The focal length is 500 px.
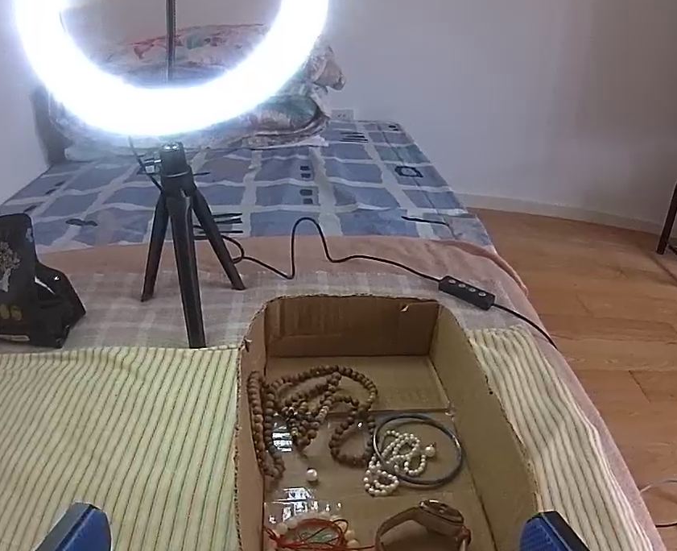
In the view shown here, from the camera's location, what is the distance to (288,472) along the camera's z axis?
33.4cm

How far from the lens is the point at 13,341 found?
17.98 inches

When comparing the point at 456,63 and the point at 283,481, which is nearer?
the point at 283,481

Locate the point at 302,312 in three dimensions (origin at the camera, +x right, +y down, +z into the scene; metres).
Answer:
(-0.032, 0.033, 0.437)

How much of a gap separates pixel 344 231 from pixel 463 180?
3.864 ft

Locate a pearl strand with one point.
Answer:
(391,464)

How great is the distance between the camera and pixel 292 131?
1.228 meters

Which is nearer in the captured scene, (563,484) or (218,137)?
(563,484)

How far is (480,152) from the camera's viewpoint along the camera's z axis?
69.46 inches

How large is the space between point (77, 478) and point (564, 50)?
6.233ft

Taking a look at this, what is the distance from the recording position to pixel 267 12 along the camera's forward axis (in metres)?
1.447

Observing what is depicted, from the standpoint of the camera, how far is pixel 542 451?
0.362 metres

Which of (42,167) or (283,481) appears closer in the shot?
(283,481)

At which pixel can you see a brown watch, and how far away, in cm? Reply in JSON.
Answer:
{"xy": [423, 532], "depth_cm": 28.8}

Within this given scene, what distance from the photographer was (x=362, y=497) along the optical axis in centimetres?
31.7

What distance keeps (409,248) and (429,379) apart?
0.293 m

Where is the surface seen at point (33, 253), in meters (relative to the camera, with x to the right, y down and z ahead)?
(-0.295, -0.033, 0.420)

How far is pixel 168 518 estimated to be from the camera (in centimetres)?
29.3

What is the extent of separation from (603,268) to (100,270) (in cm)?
148.9

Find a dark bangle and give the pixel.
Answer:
[456, 452]
